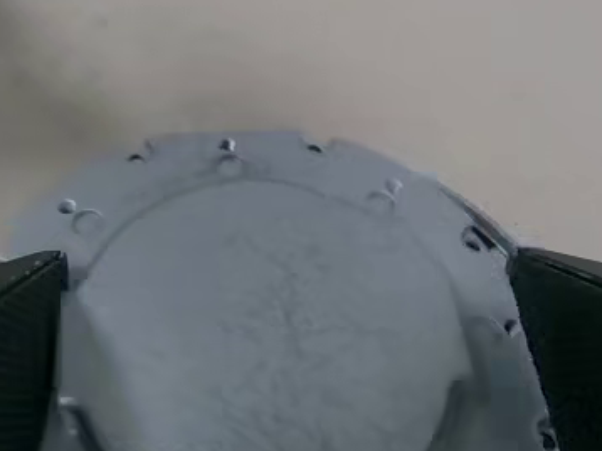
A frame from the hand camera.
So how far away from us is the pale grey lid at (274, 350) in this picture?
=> 0.093 meters
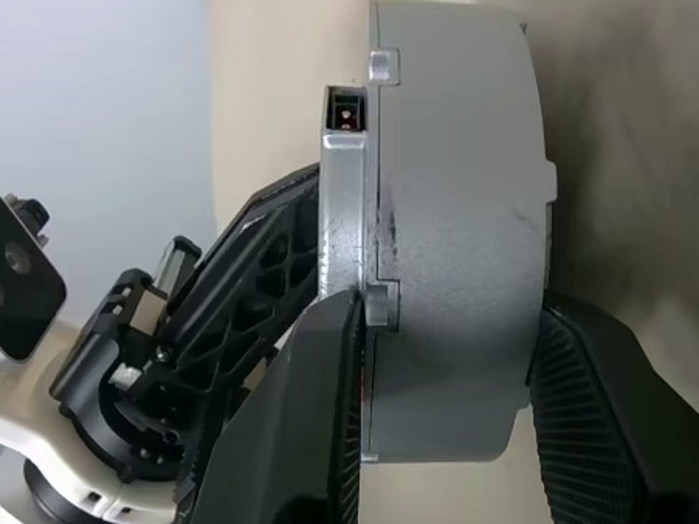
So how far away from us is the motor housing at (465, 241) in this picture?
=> 0.085 meters
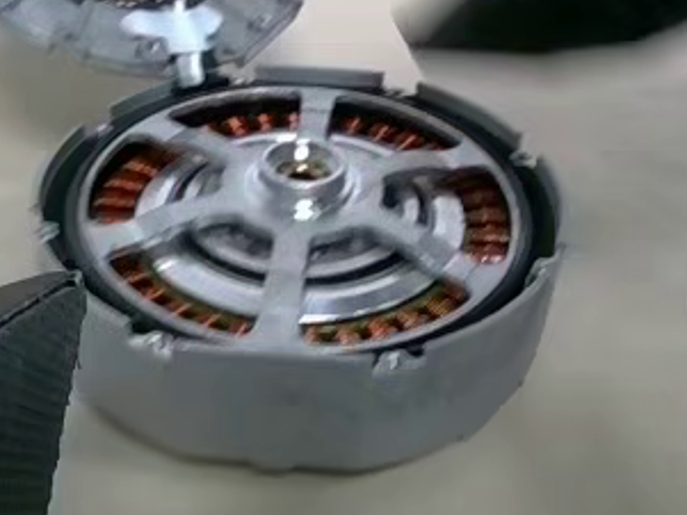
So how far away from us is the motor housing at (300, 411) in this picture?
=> 0.126 meters
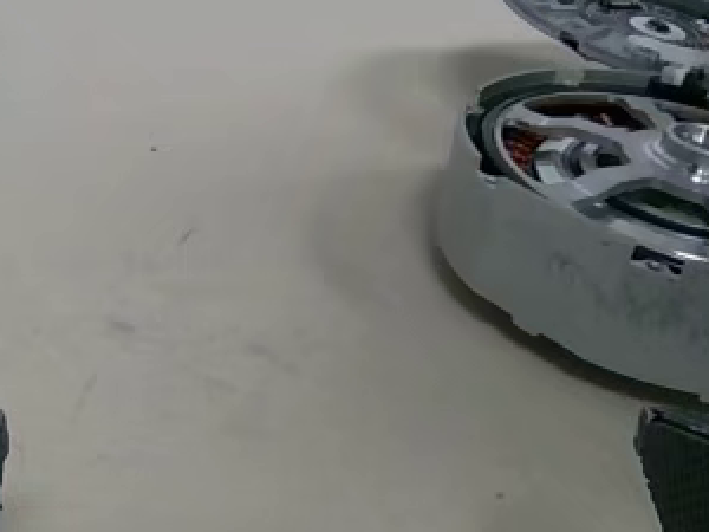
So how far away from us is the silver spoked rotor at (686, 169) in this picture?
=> 0.198 meters
